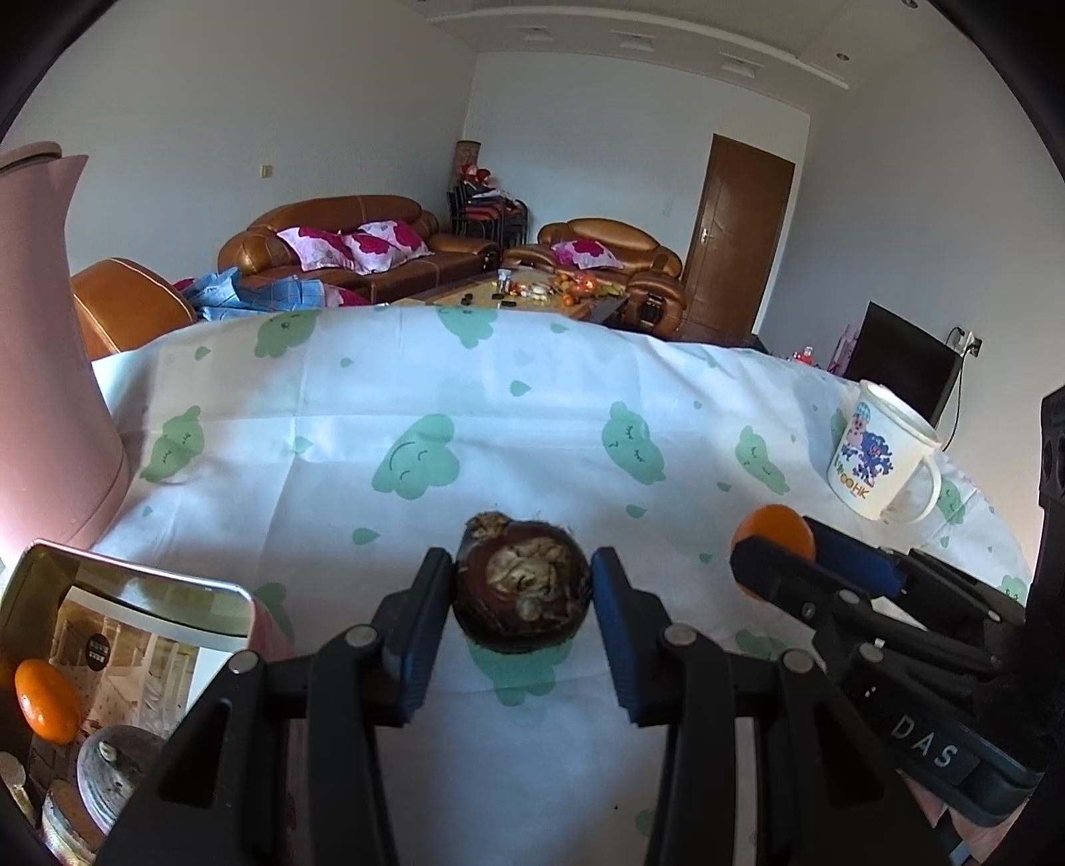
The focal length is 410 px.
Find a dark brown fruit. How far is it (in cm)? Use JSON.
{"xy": [523, 593], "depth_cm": 10.3}
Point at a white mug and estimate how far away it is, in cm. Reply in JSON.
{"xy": [870, 452], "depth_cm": 24.3}
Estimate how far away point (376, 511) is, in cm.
20.4
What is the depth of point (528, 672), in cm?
14.4
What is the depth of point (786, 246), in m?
3.03
